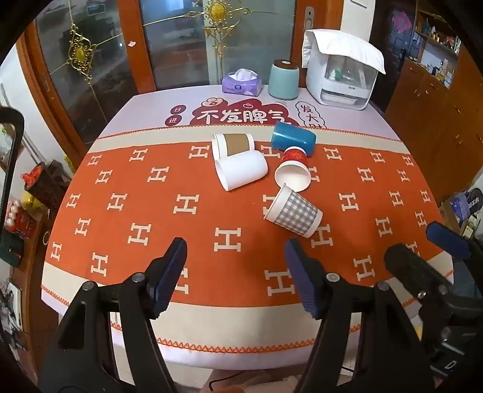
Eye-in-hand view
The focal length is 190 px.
In reality, the plain white cup at pixel (238,169) is six centimetres wide.
The true width of the grey checked paper cup at pixel (289,210) is six centimetres.
In the real scene, the purple tissue box at pixel (247,88) and the blue cup at pixel (286,135) are separated by thirty-two centimetres, point to point.
Measured end to end, the plain white cup at pixel (238,169) is approximately ten centimetres.
The white appliance at pixel (343,64) has a depth from the camera of forty-eight centimetres.
